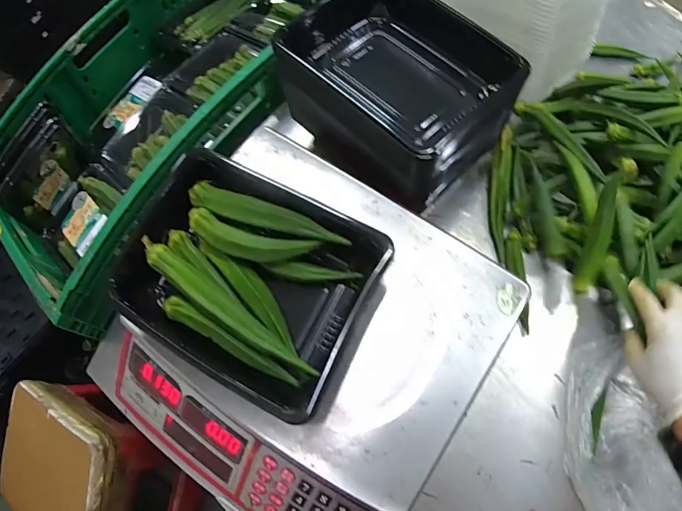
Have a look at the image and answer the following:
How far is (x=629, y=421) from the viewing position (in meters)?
0.37

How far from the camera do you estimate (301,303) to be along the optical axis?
0.35 m

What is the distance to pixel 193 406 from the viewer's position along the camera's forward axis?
1.191 ft

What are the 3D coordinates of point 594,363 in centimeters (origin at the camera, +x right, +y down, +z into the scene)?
(26.2, 11.3, 39.2)

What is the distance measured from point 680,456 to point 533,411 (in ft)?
0.53

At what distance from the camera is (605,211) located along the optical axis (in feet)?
1.21

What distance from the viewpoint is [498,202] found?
456mm

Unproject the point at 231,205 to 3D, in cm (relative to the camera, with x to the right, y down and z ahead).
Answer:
(-8.7, -3.9, 33.4)

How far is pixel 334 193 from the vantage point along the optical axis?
37.1 centimetres

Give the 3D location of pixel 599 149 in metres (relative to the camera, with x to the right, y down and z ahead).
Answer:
(0.275, -0.127, 0.412)

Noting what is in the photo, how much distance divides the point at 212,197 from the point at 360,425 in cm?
20.8

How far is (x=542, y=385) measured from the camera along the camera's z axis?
401 mm

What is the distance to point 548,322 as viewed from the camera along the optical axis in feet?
1.39

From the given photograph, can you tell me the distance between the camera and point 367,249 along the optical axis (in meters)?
0.33

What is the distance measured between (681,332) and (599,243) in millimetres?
124

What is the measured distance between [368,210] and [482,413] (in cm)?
22.9

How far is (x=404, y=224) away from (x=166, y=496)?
3.259 ft
